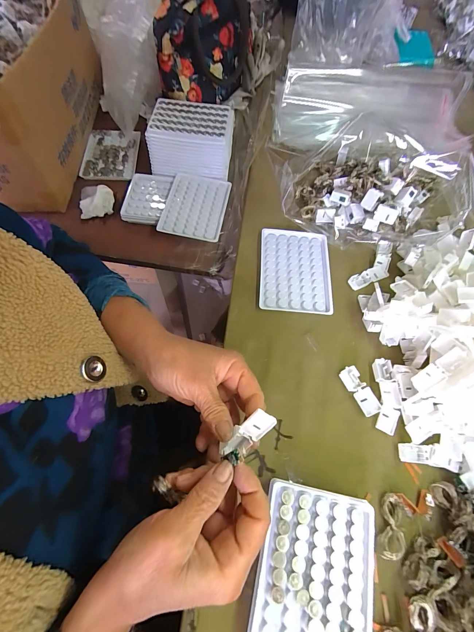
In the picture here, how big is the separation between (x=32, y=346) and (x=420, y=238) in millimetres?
474

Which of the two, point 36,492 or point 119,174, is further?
point 119,174

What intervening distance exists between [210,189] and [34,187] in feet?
0.849

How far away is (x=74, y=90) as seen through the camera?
1.553 ft

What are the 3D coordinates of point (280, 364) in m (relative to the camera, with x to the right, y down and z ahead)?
(0.051, 0.057, 0.344)

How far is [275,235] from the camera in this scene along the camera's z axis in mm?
420

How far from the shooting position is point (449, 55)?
66.6cm

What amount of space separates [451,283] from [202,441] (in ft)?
1.038

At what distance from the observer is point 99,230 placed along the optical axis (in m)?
0.470

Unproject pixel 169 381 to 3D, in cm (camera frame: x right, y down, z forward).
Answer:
(-6.1, 5.9, 26.3)

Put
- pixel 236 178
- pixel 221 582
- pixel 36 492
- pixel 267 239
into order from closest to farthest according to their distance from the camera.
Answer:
pixel 221 582 < pixel 36 492 < pixel 267 239 < pixel 236 178

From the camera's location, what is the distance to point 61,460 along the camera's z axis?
0.821 feet

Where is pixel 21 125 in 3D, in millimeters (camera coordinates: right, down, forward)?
(-267, -236, 365)

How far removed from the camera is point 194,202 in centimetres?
47.7

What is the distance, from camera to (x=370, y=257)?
414mm

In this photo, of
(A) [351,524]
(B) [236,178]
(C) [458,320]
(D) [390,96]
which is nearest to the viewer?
(A) [351,524]

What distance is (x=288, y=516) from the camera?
260mm

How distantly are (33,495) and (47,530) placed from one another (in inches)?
1.16

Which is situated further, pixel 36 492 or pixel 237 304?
pixel 237 304

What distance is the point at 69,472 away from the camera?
254 millimetres

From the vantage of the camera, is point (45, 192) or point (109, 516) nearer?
point (109, 516)

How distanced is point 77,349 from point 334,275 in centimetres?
32.0

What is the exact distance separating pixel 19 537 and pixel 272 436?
0.216 m
